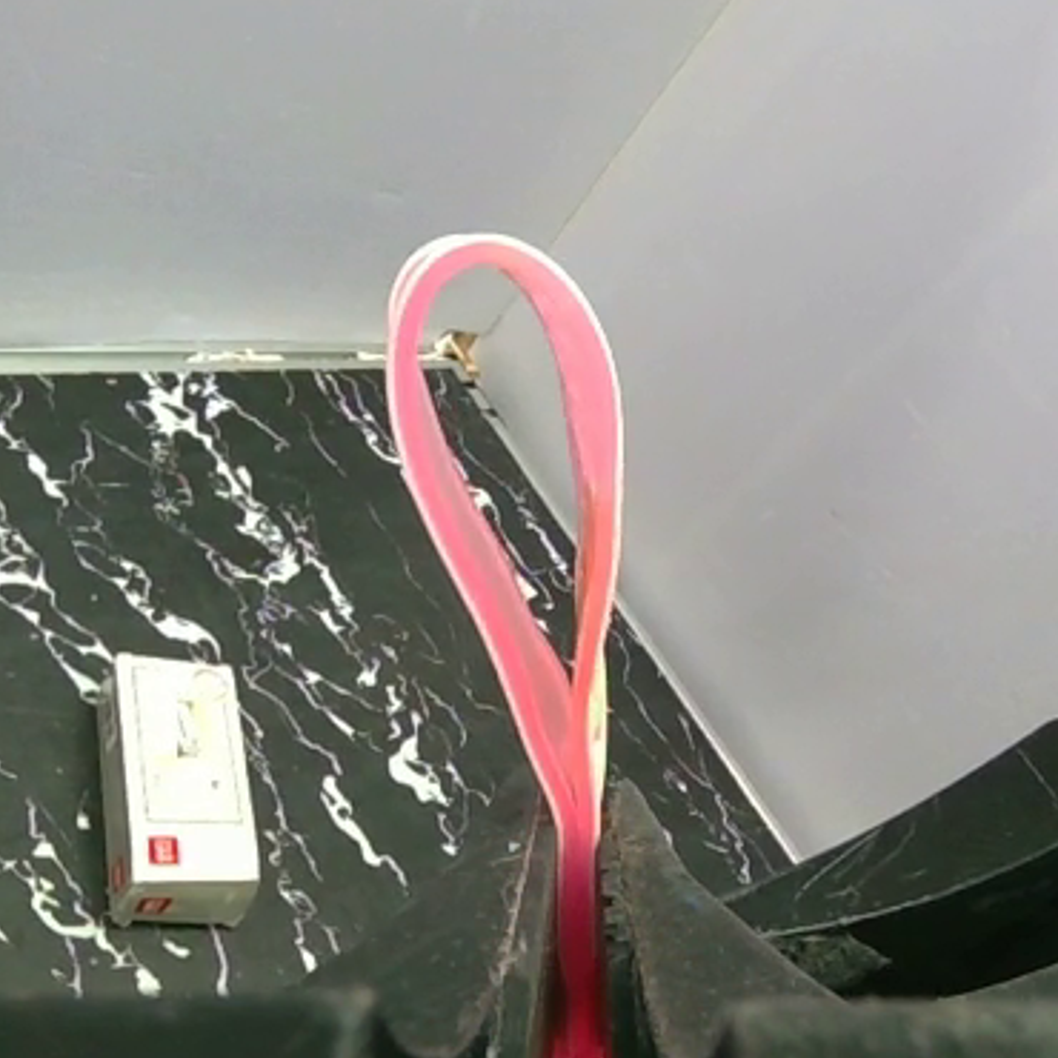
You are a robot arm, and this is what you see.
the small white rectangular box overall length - 4.6 in.
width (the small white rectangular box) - 2.3 in.
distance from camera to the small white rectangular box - 17.9 in.
